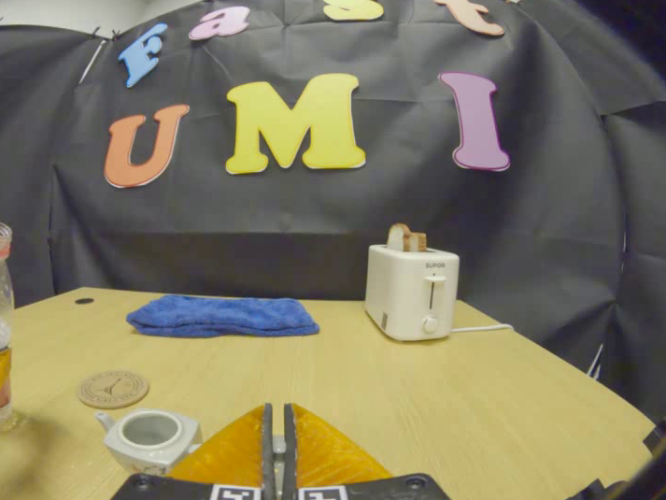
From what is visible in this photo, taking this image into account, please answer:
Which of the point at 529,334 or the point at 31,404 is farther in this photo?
the point at 529,334

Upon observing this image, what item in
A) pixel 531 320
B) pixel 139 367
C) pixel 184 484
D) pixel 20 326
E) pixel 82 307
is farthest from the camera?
pixel 531 320

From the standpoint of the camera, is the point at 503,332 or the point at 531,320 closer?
the point at 503,332

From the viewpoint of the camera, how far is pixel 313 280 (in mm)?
811

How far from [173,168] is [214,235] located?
279mm

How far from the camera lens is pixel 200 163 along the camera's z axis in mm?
799

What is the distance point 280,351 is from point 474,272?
547mm

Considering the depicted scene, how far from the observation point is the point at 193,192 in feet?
2.632

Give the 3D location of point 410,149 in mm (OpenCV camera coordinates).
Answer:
(201, -288, 725)

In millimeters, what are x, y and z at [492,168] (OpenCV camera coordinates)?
(409, -243, 686)

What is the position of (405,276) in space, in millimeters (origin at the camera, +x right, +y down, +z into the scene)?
(125, 46, 514)

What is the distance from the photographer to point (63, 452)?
13.2 cm

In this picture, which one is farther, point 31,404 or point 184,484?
point 31,404

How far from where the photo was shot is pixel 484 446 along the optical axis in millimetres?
216

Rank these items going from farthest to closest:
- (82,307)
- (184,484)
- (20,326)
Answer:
(82,307) → (20,326) → (184,484)

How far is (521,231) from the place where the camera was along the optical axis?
698 millimetres

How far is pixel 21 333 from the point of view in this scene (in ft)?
1.235

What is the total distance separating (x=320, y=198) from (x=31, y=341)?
76.2 cm

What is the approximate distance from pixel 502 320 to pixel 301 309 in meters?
0.546

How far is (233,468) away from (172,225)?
874mm

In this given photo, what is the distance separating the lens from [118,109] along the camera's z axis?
821 millimetres

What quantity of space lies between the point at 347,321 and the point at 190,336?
328 millimetres

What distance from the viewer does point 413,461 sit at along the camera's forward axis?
20.6cm
